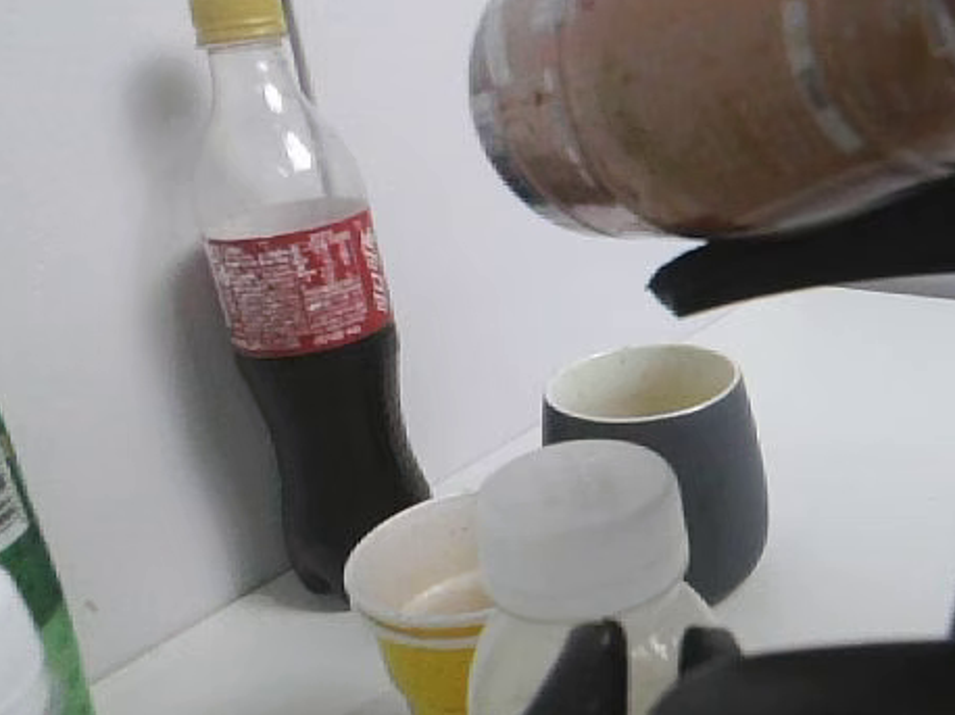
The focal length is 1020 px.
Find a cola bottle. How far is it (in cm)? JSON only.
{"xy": [305, 292], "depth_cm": 37.1}
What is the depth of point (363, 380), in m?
0.395
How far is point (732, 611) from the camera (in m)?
0.386
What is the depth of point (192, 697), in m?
0.370
